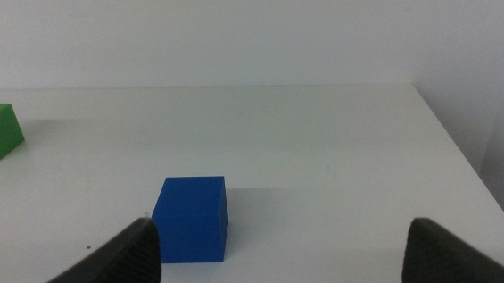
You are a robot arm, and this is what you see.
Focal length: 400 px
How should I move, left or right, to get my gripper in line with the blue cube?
left
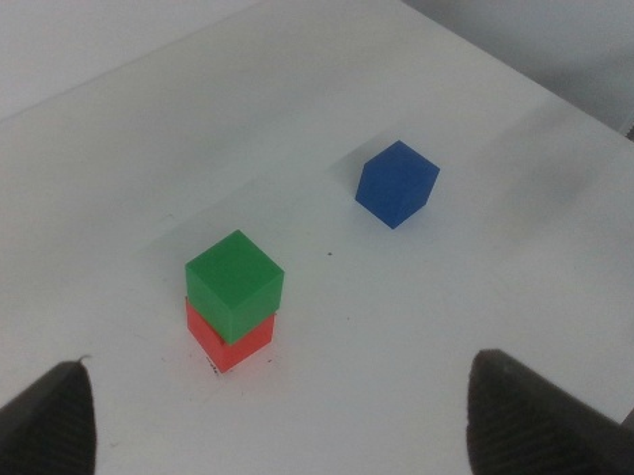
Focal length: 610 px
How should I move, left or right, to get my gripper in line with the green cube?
left
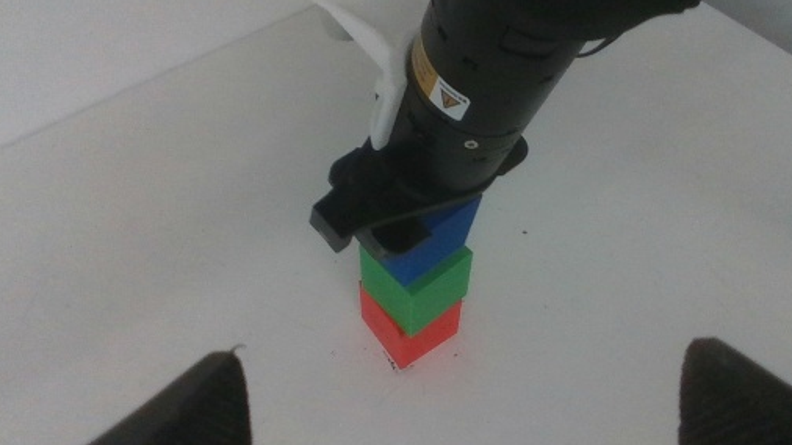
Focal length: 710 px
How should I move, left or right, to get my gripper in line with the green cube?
left
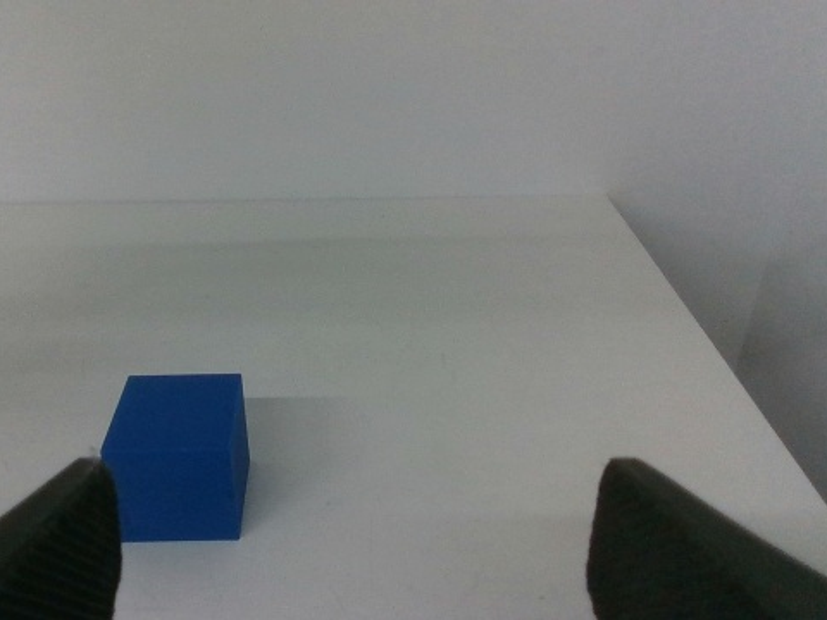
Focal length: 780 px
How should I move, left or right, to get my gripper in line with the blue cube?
left
